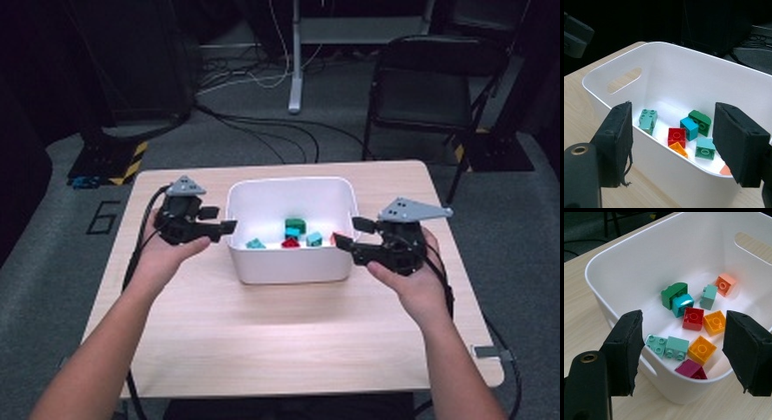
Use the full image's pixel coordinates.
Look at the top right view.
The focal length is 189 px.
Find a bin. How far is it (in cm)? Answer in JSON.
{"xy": [678, 173], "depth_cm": 20.0}
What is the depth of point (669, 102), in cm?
43.0
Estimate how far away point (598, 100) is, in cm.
24.5
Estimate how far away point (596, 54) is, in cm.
115.4
